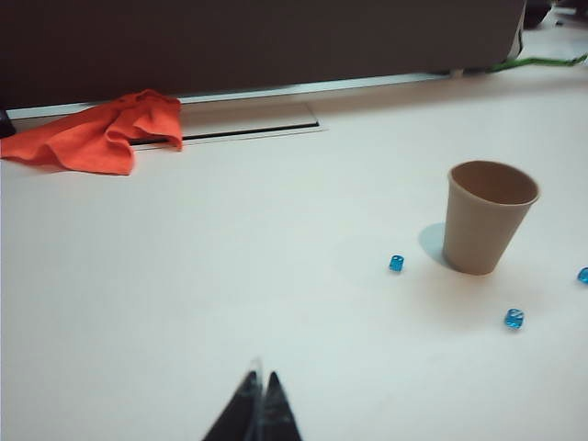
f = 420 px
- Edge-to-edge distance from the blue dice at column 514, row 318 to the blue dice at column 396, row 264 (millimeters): 98
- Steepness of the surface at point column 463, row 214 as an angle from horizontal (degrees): 83
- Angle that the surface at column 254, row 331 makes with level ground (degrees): 0
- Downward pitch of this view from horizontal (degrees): 39
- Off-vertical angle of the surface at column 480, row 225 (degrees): 8
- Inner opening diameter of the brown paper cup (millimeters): 69
